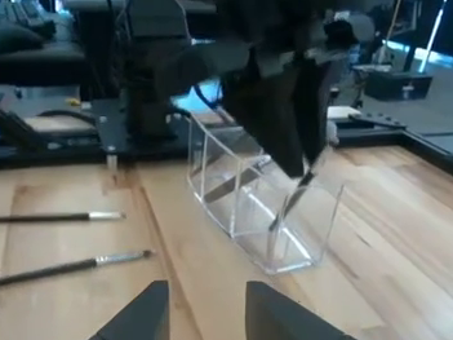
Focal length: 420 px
Should a hand pushing the silver ferrule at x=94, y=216 toward the gripper rest on its right side, camera's view?
no
Which way should the camera turn, right or left, for the silver ferrule to leave the frame before whatever is at the centre of the current view does?
right
